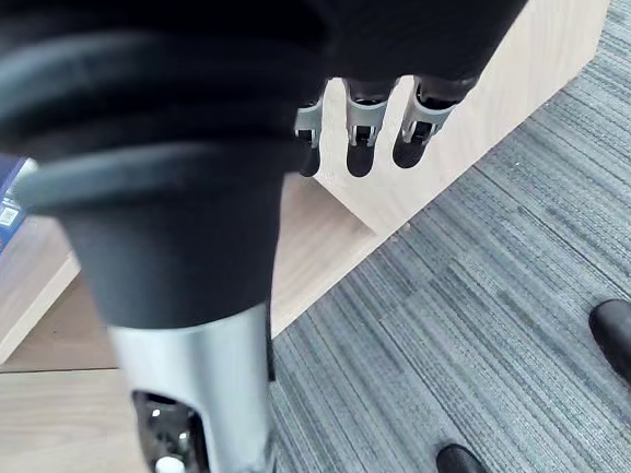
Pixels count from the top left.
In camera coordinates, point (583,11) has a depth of 43.6 cm.
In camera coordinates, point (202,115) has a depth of 5.0 cm.
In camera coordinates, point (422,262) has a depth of 62.0 cm.
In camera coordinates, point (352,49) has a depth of 7.1 cm.
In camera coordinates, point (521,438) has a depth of 48.0 cm.
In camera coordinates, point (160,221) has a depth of 5.1 cm.
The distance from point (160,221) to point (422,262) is 61.3 cm.
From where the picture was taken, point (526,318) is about 52.1 cm away.
